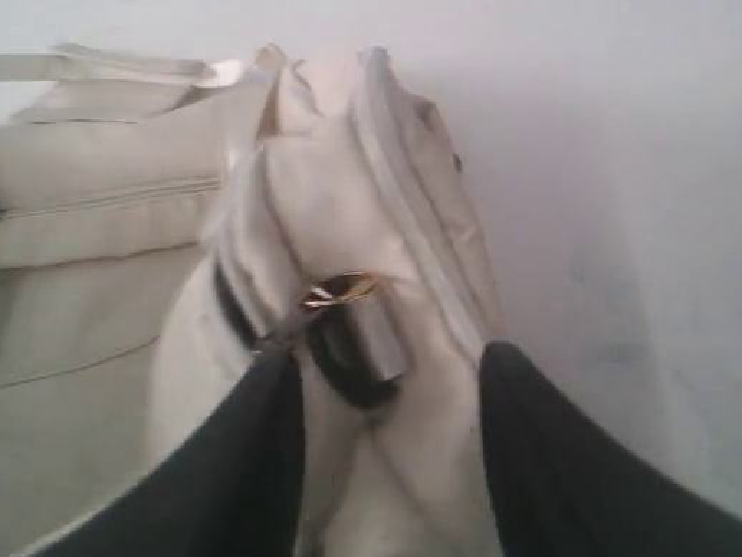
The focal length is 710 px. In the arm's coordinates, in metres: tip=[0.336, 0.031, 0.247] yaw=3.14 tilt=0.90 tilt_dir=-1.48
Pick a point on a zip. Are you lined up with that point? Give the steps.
Zip: pixel (200, 184)
Where the gripper would land if lowered vertically: (412, 511)
Offset right in the image ≈ -0.121 m
Offset up in the image ≈ 0.191 m
Image right, in the arm's axes = (cos(yaw), sin(yaw)) = (cos(3.14), sin(3.14)) = (-1.000, 0.002)
Image up, in the arm's axes = (-sin(yaw), cos(yaw)) = (-0.002, -1.000)
Move = offset right × image right + offset up × image up = -0.121 × (-1.000, 0.002) + 0.191 × (-0.002, -1.000) = (0.121, -0.191) m
Target = tip + move = (0.336, 0.031) + (0.121, -0.191) = (0.457, -0.160) m
Distance to move = √(0.121² + (-0.191)²) = 0.226 m
Lined up (within 0.02 m)? 0.226 ≥ 0.02, so no
